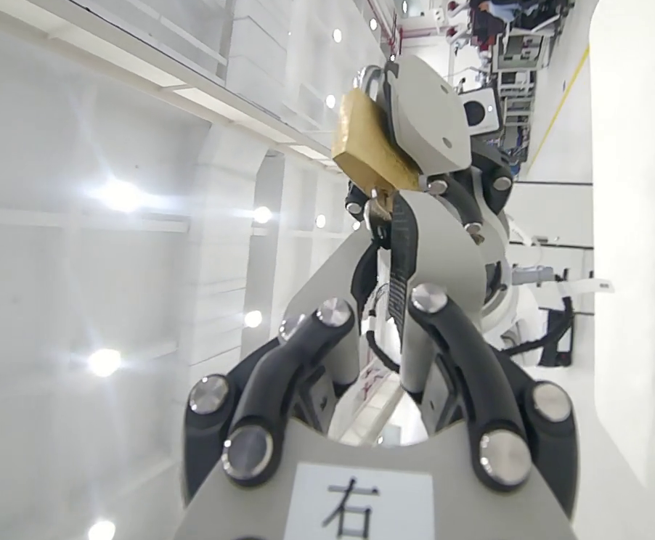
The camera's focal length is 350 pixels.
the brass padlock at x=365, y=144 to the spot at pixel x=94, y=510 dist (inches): 186.1
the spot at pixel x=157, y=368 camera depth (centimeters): 409.2
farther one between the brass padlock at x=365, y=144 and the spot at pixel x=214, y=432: brass padlock at x=365, y=144
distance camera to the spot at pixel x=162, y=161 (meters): 3.653
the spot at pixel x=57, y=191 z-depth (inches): 114.0
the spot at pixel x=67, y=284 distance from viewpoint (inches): 122.5
